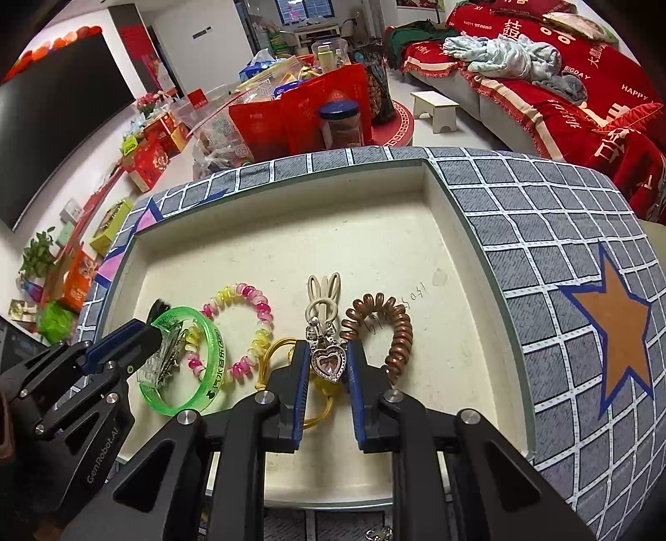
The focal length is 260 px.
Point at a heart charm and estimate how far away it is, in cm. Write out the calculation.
Pixel: (329, 361)
Endpoints: (328, 346), (328, 380)
Size in the image = 380 − 346 = 34 px
True size ≈ 1.8 cm
Depth = focal length × true size / size in the image = 260 × 1.8 / 34 = 13.8 cm
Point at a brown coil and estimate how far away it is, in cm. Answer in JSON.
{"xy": [394, 312], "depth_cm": 13.9}
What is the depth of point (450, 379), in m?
0.124
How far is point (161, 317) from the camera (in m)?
0.155
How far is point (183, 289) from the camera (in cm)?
19.7
